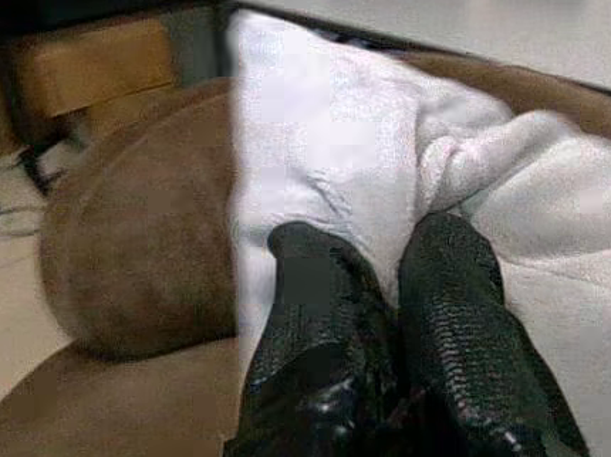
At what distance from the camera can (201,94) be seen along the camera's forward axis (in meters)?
0.722

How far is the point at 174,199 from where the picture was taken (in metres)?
0.691

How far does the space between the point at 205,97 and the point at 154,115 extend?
6.7cm

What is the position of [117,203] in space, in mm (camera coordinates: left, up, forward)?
(218, 30, 677)

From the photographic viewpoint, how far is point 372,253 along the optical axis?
0.280 ft

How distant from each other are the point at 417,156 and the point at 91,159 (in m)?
0.660

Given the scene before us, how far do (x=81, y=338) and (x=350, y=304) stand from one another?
28.00 inches

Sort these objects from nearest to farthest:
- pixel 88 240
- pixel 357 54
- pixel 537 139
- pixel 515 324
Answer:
1. pixel 515 324
2. pixel 537 139
3. pixel 357 54
4. pixel 88 240

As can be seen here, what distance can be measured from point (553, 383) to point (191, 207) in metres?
0.658

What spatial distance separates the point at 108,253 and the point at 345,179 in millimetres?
633

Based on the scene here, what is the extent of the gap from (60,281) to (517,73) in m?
0.574

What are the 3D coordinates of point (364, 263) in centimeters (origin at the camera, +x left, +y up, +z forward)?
(-0.8, -0.5, 7.9)

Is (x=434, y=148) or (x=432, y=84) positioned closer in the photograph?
(x=434, y=148)

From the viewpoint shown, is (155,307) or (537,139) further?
(155,307)

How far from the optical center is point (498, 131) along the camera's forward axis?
11.8 cm

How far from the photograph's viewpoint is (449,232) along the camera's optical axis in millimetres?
80

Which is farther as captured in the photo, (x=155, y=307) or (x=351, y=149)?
(x=155, y=307)

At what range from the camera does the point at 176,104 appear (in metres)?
0.717

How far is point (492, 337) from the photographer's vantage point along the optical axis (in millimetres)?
63

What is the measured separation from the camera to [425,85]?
133mm

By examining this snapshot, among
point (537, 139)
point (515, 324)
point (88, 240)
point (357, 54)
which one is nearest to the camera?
point (515, 324)

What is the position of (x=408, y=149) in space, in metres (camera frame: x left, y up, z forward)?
(-0.018, 0.014, 0.100)

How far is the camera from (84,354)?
0.773 meters
